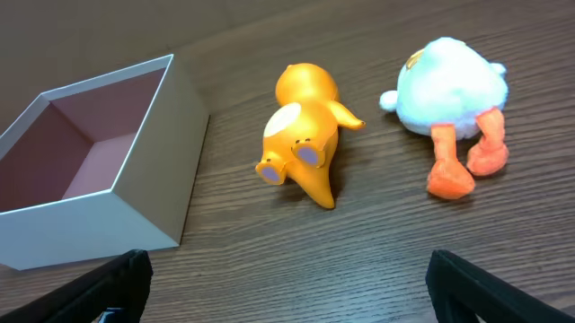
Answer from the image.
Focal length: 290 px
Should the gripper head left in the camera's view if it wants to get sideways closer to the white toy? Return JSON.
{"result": "no"}
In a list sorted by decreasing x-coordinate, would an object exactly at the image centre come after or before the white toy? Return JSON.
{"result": "after"}
